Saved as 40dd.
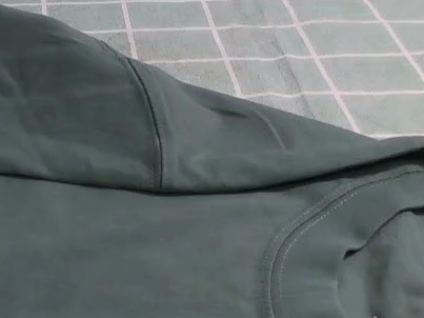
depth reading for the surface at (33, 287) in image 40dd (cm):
35.3
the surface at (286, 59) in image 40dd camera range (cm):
52.2
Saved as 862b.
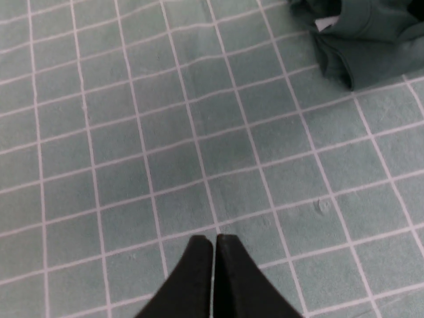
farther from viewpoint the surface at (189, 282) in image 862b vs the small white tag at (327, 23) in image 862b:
small white tag at (327, 23) in image 862b
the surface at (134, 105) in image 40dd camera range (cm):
44.2
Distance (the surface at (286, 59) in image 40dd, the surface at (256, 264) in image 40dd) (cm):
17.6
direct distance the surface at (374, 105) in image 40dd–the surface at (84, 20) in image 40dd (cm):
17.2
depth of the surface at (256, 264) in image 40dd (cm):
37.5
